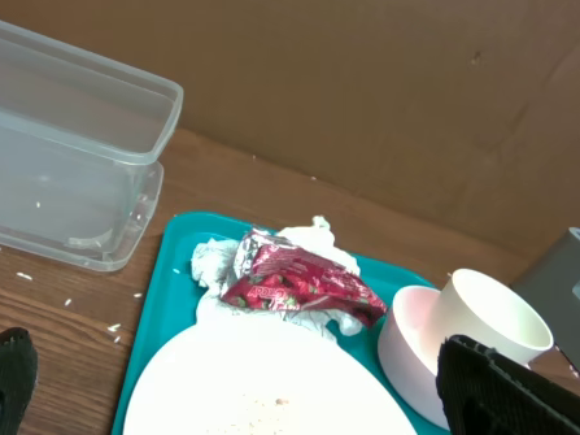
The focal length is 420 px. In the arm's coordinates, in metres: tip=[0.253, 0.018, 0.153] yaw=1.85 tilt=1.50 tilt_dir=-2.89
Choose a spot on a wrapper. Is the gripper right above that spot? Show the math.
Wrapper: at (296, 281)
Where the gripper would land: below the image
Error right in the image ≈ 0.096 m
Error up in the image ≈ 0.192 m
Image right, in the arm's axes = (cos(yaw), sin(yaw)) = (cos(1.85), sin(1.85)) = (-0.276, 0.961)
Image up, in the arm's axes = (-sin(yaw), cos(yaw)) = (-0.961, -0.276)
Move = error right * image right + error up * image up = 0.096 * (-0.276, 0.961) + 0.192 * (-0.961, -0.276) = (-0.211, 0.039) m
Goal = tip + move = (0.253, 0.018) + (-0.211, 0.039) = (0.042, 0.057) m
Distance to move = sqrt((-0.211)^2 + 0.039^2) = 0.215 m
Lined up (within 0.02 m)? 0.215 >= 0.02, so no
